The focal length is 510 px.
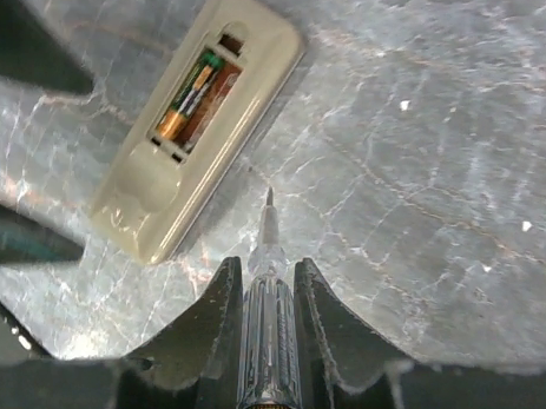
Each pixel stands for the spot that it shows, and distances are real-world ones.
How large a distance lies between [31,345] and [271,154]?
0.584ft

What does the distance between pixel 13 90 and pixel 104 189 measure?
0.087 metres

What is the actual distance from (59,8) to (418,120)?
0.193 m

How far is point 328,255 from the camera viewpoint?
23.6cm

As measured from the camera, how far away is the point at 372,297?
0.761ft

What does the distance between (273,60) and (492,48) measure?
0.092 meters

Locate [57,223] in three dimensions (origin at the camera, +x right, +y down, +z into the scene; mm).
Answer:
(-117, 10, 278)

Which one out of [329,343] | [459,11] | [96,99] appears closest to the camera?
[329,343]

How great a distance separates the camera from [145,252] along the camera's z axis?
0.806 ft

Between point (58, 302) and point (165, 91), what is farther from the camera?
point (58, 302)

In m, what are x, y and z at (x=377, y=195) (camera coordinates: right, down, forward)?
(0.047, -0.004, 0.228)

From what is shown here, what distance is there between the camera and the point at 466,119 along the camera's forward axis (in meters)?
0.216

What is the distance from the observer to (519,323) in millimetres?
215

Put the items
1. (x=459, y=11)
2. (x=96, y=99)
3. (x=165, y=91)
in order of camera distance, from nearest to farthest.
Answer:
(x=459, y=11)
(x=165, y=91)
(x=96, y=99)

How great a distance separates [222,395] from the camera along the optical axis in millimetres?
68

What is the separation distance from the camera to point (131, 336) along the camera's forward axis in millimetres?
269

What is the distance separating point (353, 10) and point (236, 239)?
0.389 feet

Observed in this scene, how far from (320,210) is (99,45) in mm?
142

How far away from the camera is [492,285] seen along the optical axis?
0.712 ft

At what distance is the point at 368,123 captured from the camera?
22.7cm

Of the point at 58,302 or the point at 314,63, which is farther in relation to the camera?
the point at 58,302

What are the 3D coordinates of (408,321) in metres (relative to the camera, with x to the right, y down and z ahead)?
(0.061, 0.053, 0.228)

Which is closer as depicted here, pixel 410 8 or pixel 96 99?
pixel 410 8
